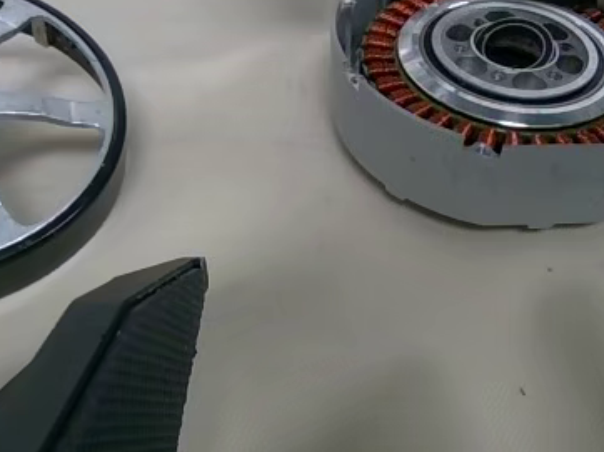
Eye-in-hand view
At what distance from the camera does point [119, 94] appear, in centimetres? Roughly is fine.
~16 centimetres
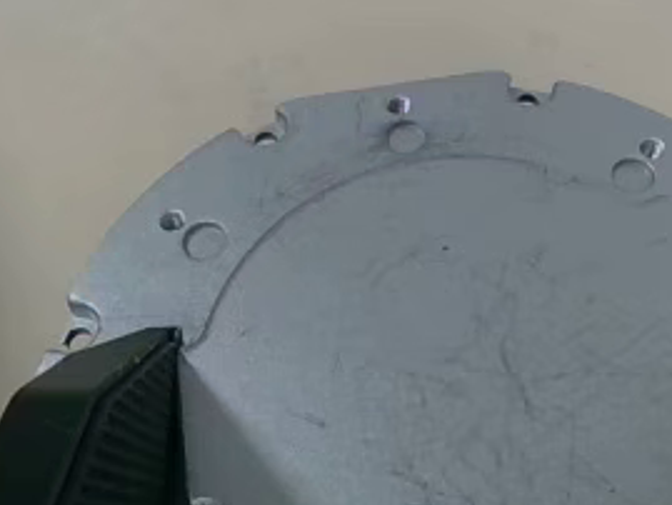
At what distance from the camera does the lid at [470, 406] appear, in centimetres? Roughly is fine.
~9 centimetres
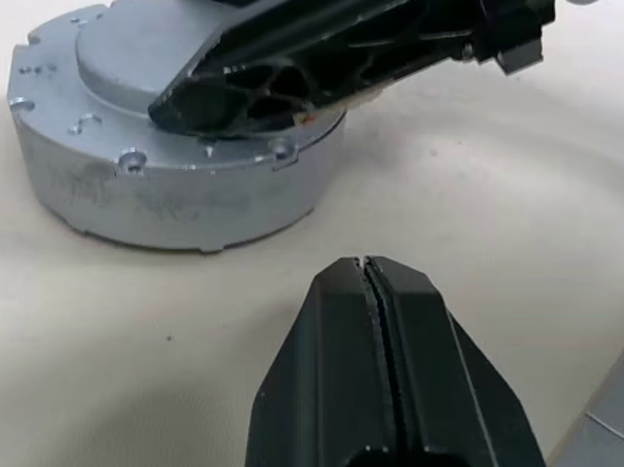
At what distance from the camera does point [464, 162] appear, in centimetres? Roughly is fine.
~19 centimetres
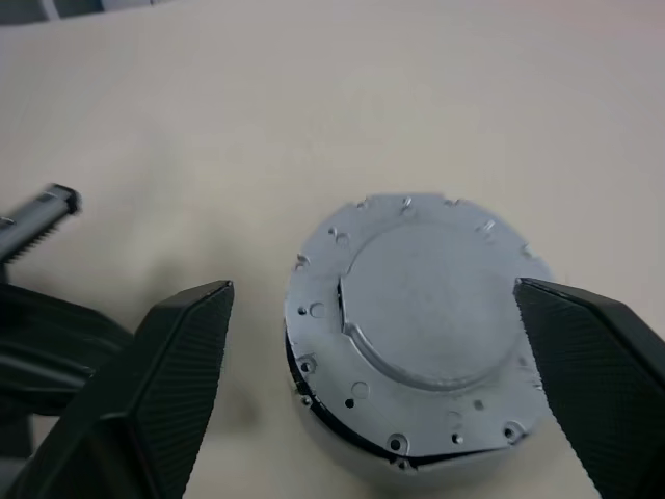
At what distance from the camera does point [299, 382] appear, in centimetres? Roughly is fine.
~12 centimetres
